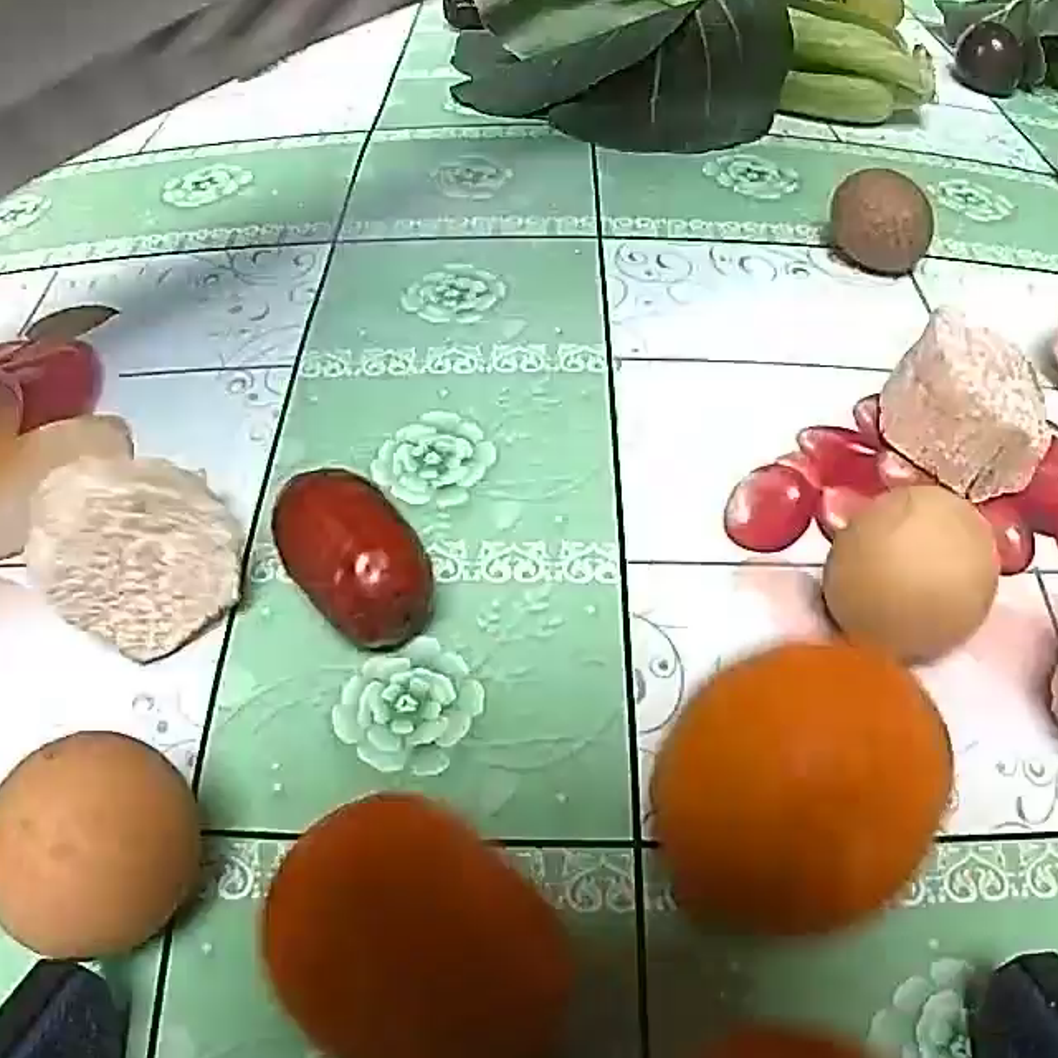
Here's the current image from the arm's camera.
Q1. Suppose the camera were aimed squarely at the pale round fruit near (95, 822). Which way, right or left, should it pan to center the red date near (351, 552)?
A1. right

Q2. Which way would a fan aimed from the big orange near (802, 784) at the red date push the air, right or left as seen by the camera?
A2. left

Q3. If a person has spotted the big orange near (802, 784), is looking leftward in the picture the right advice for finding the pale round fruit near (95, 822)?
A3. yes

Q4. Suppose the photo is turned upside down. Does the pale round fruit near (95, 822) end up nearer the bottom than the red date?
A4. no

